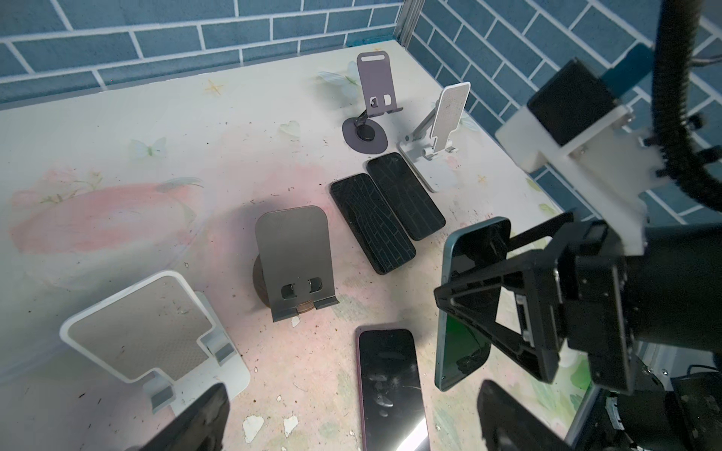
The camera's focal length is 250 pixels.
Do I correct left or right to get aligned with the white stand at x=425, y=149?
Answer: right
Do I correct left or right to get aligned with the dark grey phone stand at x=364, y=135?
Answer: right
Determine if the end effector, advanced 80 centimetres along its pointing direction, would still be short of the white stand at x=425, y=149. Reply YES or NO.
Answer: NO
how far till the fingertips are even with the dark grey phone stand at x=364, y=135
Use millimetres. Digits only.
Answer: 403
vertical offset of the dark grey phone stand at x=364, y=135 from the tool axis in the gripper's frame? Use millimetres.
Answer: 44 up
